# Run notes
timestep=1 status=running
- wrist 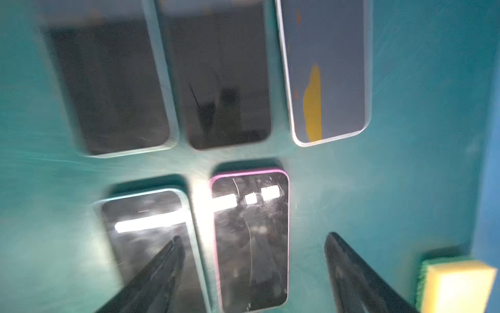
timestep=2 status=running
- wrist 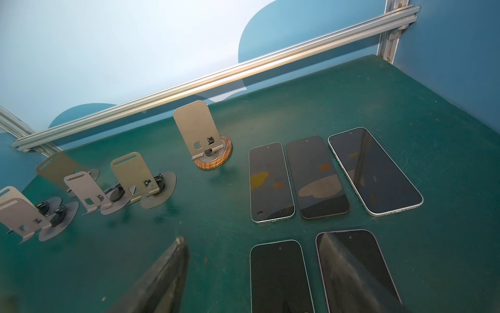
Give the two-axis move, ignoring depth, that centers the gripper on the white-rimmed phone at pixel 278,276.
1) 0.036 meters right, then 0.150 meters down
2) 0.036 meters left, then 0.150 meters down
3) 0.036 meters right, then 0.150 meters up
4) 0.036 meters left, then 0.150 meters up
1
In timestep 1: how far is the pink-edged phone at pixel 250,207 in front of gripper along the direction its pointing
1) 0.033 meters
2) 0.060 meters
2
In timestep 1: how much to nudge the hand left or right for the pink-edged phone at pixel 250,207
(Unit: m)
0.001 meters right.
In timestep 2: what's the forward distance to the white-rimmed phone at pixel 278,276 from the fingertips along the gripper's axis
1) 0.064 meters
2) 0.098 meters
1
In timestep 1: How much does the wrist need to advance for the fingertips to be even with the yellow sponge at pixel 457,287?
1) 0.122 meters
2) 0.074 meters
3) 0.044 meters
3
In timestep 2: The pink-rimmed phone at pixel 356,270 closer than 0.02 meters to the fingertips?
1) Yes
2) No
2
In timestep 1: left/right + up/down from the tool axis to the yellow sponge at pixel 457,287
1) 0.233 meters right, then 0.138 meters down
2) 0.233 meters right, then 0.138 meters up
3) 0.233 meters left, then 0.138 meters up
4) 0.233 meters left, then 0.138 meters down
1
